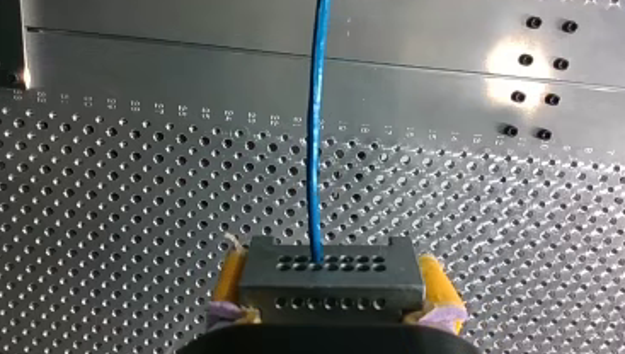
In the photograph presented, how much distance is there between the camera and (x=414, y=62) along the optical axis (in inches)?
17.05

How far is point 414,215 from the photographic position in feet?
1.548

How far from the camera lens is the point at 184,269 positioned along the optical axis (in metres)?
0.491

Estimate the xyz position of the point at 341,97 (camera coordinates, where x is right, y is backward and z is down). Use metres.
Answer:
(0.025, -0.443, -0.068)

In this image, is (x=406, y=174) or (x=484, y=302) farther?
(x=484, y=302)

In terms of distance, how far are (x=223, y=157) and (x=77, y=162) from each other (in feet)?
0.427

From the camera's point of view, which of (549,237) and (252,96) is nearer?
(252,96)

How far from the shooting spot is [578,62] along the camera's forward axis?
0.431 metres

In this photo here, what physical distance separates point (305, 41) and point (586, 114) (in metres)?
0.251

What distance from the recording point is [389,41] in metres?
0.429

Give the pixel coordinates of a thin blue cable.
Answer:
(312,145)

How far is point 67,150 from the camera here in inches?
18.21

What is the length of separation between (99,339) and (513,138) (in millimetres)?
440

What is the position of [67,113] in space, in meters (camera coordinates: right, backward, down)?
(-0.211, -0.450, -0.055)

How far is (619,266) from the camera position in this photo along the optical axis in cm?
48.3

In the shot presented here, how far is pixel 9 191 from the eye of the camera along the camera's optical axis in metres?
0.471

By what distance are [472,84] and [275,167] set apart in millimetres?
187

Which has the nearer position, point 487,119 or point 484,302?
point 487,119
